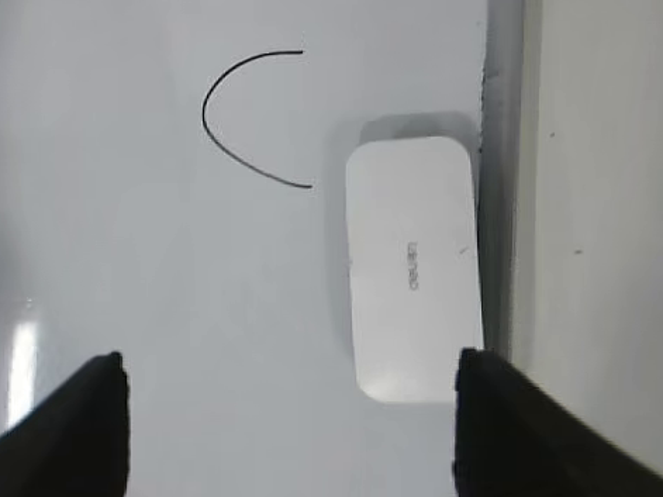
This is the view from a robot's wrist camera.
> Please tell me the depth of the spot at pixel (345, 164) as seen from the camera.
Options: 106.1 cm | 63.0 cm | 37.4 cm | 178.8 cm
37.4 cm
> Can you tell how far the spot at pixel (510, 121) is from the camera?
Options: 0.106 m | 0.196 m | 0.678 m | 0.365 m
0.365 m
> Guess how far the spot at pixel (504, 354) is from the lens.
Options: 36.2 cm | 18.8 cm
36.2 cm
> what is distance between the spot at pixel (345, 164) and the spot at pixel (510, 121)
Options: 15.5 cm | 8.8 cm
8.8 cm
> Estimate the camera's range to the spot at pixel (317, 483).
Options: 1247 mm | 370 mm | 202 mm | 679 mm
370 mm
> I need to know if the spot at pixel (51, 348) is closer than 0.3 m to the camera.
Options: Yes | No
No
